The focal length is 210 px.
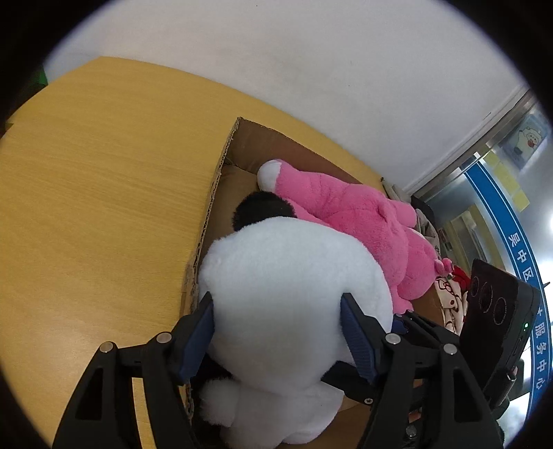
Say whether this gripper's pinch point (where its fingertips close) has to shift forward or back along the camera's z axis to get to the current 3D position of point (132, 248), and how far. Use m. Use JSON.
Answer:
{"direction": "forward", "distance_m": 0.054}

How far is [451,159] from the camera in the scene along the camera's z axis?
2.263ft

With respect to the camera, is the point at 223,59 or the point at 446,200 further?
the point at 446,200

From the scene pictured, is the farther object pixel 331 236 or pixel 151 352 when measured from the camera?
pixel 331 236

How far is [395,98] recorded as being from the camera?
51.2cm

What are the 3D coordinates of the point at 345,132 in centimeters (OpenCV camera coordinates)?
(23.6, -37.0, 64.8)

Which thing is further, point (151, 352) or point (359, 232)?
point (359, 232)

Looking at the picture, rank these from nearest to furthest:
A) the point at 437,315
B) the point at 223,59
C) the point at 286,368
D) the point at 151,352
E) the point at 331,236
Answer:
1. the point at 151,352
2. the point at 286,368
3. the point at 331,236
4. the point at 437,315
5. the point at 223,59

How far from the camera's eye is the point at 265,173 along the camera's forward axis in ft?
0.929

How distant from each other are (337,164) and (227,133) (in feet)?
1.122

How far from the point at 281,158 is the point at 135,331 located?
0.293 metres

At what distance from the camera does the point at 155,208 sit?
0.723ft

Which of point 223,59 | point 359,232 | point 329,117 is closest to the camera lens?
point 359,232

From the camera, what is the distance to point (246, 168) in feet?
1.049

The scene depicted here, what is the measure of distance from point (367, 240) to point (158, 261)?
0.239 m

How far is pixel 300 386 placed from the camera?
0.339 ft

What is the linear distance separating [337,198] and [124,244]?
259 mm

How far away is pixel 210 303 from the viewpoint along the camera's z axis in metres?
0.106

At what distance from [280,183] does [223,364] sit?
22.1cm

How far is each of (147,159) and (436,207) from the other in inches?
44.76

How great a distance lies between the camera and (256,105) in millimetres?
508

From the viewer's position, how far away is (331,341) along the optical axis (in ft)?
0.343

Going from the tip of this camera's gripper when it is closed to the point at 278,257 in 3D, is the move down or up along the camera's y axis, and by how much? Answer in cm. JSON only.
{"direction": "up", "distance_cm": 2.5}

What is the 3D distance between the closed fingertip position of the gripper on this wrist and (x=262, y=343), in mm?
36

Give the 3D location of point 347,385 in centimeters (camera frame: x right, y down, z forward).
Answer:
(4.0, 8.4, 9.7)

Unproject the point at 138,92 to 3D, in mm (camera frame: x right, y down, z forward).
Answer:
(-291, -306, 295)

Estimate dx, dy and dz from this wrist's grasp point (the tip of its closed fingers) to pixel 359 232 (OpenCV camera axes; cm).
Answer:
(10.0, -4.2, 11.6)
